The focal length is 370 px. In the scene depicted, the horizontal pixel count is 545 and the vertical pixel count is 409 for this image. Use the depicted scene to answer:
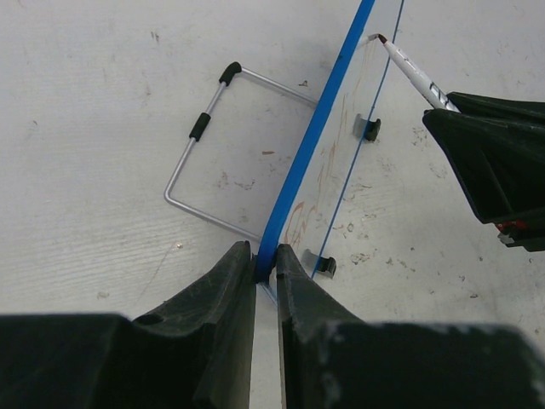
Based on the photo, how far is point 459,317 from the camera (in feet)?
1.28

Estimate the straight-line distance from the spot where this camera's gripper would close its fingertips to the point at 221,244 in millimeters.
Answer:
187

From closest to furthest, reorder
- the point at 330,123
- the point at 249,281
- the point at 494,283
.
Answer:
the point at 249,281, the point at 330,123, the point at 494,283

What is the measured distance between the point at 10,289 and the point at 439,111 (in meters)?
0.33

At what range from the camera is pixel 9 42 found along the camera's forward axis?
0.31 metres

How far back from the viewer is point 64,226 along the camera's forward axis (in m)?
0.29

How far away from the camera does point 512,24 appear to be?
20.81 inches

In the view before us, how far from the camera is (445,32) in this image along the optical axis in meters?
0.48

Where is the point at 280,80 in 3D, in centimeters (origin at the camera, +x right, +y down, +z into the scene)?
(0.9, -13.0, 38.8)

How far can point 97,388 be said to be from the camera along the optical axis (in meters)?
0.03

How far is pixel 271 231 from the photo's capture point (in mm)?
130

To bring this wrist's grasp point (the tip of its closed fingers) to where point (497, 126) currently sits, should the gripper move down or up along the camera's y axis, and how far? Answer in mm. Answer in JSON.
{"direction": "up", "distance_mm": 63}

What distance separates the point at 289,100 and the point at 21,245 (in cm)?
27.4

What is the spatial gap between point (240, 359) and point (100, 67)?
0.32m

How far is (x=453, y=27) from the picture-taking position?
48.8cm

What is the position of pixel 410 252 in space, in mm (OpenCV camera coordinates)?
(147, 51, 390)

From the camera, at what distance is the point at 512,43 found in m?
0.52

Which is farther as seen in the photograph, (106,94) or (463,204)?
(463,204)

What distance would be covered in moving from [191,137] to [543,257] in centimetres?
44.3

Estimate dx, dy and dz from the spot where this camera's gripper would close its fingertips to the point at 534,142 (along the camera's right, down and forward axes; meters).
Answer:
(0.143, -0.052, 0.044)

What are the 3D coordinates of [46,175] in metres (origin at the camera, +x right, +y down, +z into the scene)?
(-0.184, -0.023, 0.299)

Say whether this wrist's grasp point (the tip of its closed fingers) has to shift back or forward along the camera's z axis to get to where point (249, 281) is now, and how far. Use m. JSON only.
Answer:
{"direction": "back", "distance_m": 0.022}

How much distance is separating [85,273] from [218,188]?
0.427 ft

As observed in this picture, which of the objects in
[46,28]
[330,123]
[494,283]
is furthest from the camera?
[494,283]

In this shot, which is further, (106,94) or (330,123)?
(106,94)

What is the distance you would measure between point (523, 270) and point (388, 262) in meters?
0.19

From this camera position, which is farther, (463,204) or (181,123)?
(463,204)
